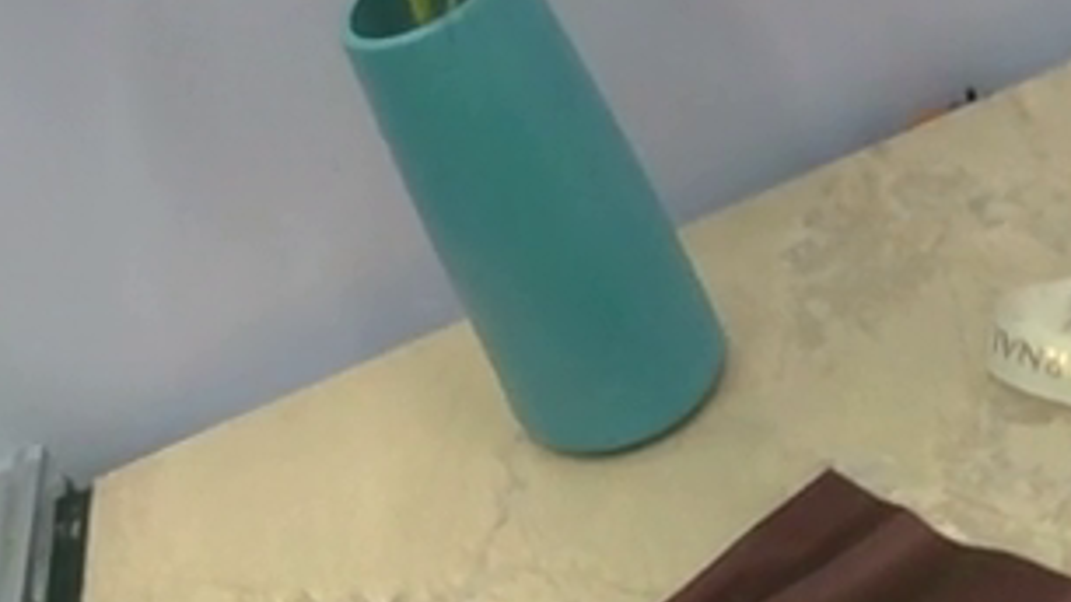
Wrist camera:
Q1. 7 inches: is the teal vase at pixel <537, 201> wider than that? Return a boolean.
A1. False

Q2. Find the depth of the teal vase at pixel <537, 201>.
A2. It's 584 millimetres away.

